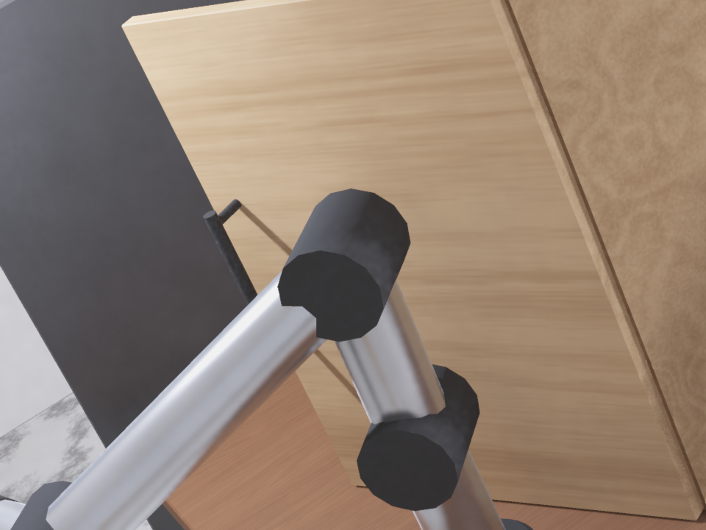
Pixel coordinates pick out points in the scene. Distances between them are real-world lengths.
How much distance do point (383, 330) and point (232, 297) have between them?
59.8cm

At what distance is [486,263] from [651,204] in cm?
12.7

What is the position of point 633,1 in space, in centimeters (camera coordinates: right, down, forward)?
(18.5, -17.4, 116.0)

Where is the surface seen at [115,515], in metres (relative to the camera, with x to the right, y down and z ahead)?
(-0.163, 0.172, 1.212)

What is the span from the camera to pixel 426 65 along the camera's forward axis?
1.174 m

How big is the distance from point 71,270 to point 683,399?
666mm

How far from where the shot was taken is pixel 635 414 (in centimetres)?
126.7

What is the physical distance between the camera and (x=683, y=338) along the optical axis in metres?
1.253

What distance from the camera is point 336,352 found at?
55.86 inches

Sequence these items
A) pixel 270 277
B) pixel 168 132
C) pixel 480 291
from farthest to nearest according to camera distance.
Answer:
pixel 168 132
pixel 270 277
pixel 480 291

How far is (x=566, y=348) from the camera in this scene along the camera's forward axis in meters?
1.265

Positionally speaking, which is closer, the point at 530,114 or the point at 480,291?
the point at 530,114

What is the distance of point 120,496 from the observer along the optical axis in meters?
1.208

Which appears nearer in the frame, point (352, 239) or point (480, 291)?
point (352, 239)

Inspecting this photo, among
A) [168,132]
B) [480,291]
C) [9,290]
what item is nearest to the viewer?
[480,291]

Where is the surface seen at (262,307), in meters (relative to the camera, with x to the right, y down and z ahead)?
(-0.061, 0.028, 1.185)

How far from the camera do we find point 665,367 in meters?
1.252

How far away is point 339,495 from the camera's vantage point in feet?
4.990

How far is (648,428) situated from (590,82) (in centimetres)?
26.6

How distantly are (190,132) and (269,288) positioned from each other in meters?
0.211

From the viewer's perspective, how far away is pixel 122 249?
67.13 inches

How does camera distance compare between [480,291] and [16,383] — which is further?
[16,383]

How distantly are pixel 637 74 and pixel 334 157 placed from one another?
0.766ft
